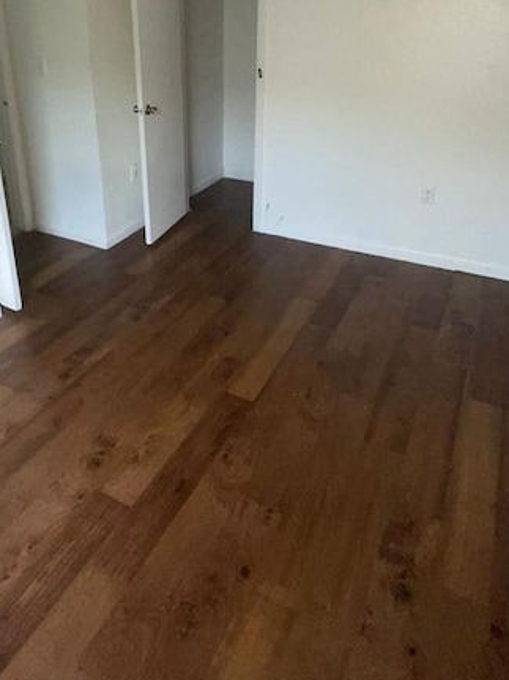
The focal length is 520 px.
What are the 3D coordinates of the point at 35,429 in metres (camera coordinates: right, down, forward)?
(-0.89, 0.34, 2.13)

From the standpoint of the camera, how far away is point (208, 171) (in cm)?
452

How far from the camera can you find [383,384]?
2.49 meters

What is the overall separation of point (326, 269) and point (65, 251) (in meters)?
1.73

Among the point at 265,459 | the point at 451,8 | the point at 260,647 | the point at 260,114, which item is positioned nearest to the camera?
the point at 260,647

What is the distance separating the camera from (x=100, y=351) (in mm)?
2551

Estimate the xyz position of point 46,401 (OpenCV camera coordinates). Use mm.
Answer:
(-905, 242, 2256)

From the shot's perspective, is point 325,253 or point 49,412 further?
point 325,253

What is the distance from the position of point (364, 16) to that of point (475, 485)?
7.79ft

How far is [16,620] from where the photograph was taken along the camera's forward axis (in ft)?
5.18

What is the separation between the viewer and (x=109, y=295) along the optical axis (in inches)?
116

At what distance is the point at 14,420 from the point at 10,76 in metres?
2.34

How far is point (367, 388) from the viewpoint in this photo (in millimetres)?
2460

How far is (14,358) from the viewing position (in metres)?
2.46

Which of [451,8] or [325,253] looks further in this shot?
[325,253]

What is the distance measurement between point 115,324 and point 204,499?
3.74 ft

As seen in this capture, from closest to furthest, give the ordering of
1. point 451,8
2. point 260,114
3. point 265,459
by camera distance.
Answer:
point 265,459, point 451,8, point 260,114

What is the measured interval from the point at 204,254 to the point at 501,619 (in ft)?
7.65

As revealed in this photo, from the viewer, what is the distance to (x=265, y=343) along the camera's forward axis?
105 inches

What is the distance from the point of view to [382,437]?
224 cm

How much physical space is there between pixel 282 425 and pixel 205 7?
136 inches

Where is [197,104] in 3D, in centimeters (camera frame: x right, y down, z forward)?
(-48, -200, 408)

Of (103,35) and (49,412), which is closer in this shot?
(49,412)
